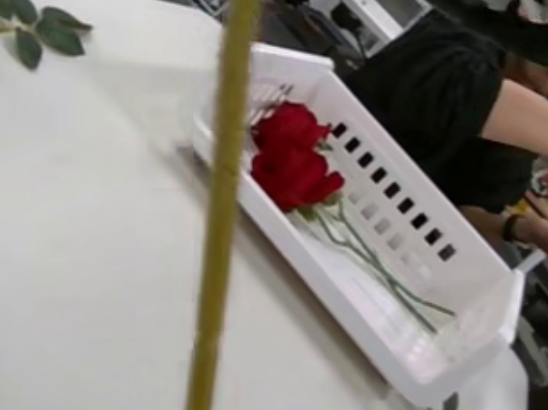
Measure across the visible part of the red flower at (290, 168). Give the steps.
Actual size ~ 7.8 cm
Endpoints: (270, 146), (320, 203)
Size in pixels = sqrt((320 - 270)**2 + (203 - 146)**2) = 76 px
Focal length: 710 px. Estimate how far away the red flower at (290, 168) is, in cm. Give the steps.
Depth = focal length * actual size / size in pixels = 710 * 7.8 / 76 = 72.9 cm
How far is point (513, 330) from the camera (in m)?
0.64
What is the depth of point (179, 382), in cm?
43.6
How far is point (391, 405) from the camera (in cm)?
61.5
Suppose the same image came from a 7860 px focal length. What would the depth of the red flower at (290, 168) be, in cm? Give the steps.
Depth = focal length * actual size / size in pixels = 7860 * 7.8 / 76 = 806.7 cm
